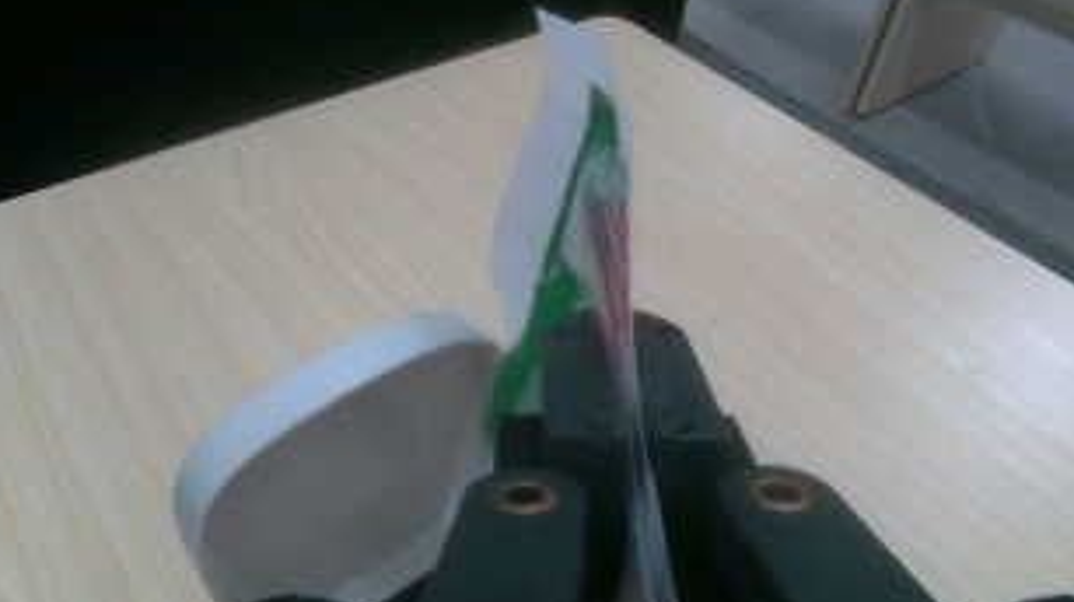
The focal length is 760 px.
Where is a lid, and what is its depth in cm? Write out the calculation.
Pixel: (327, 474)
Endpoints: (195, 565), (483, 405)
Size in the image = √((483 − 195)² + (565 − 405)²) = 329 px
Actual size ≈ 6.5 cm
Distance from the camera = focal length × actual size ÷ size in the image = 760 × 6.5 ÷ 329 = 15.0 cm
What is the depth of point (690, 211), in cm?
45.9
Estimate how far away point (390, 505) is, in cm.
16.9
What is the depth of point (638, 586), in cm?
7.8
